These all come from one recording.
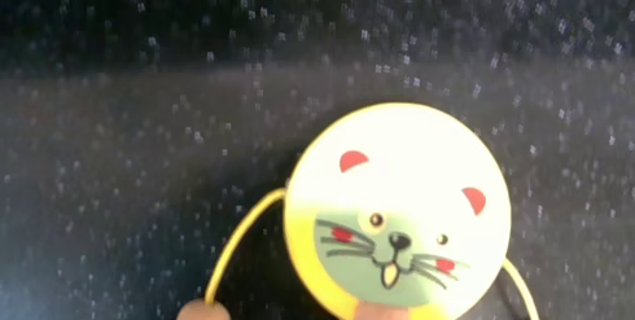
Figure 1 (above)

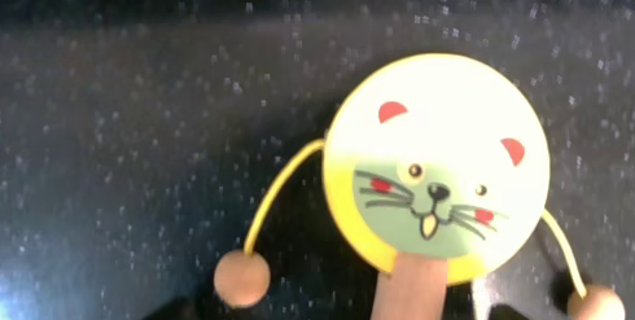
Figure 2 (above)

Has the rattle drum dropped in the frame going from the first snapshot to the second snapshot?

No.

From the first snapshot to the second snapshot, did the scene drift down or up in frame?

Up.

